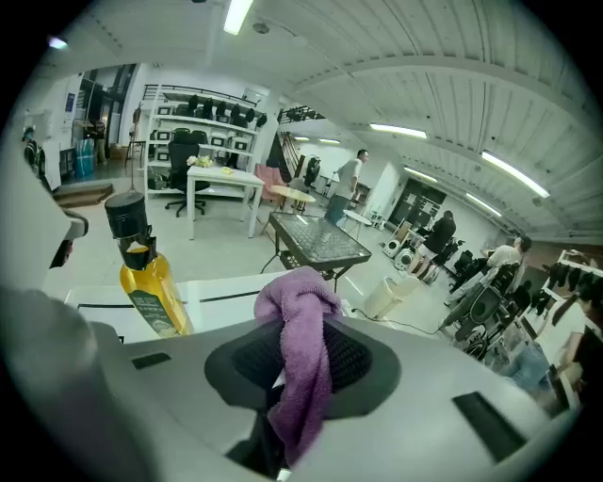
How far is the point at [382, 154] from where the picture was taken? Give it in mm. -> 3930 millimeters.
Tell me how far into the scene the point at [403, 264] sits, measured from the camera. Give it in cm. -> The depth is 256.8 centimeters.
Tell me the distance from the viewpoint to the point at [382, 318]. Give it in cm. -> 137.3 centimeters from the camera.
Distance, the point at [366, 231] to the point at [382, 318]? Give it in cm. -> It's about 322.6 centimeters.
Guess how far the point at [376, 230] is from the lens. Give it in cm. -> 480.7 centimeters.
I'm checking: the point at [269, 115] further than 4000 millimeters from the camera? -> no
